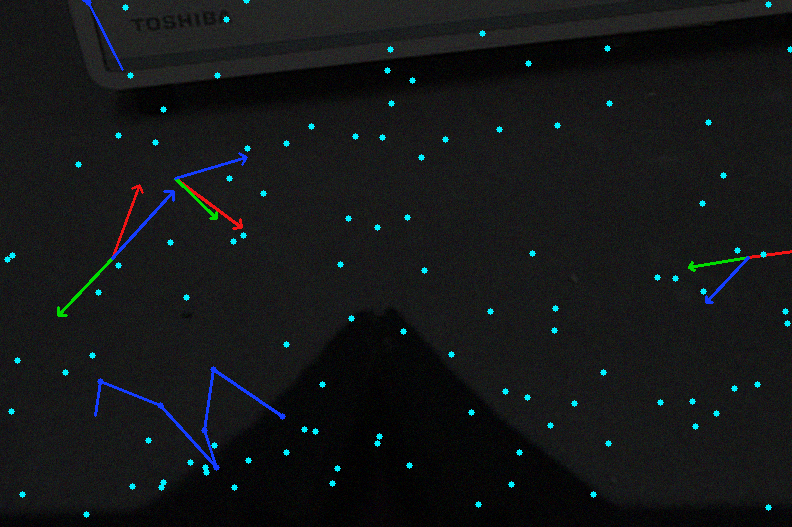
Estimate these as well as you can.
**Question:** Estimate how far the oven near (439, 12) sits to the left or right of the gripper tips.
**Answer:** 2.7 cm to the right

